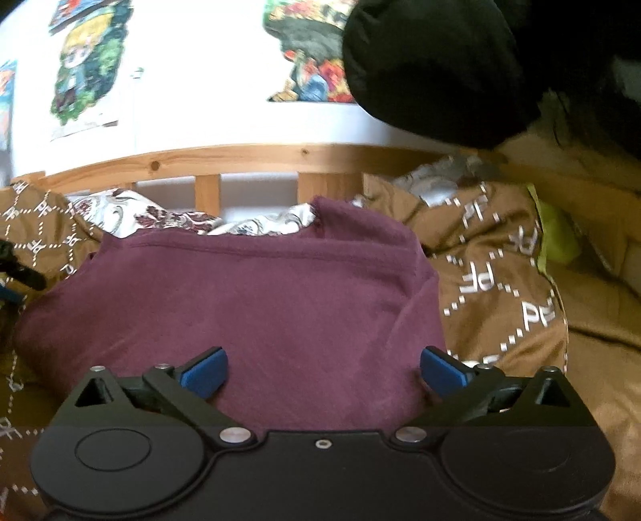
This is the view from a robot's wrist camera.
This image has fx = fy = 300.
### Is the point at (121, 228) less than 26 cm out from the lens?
no

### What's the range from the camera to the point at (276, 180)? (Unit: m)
Around 0.525 m.

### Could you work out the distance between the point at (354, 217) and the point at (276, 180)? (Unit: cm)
The distance is about 30.8 cm.

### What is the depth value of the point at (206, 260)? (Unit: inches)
12.3 in or so.

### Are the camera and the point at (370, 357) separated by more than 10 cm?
yes

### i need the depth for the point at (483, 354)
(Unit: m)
The depth is 0.172 m.

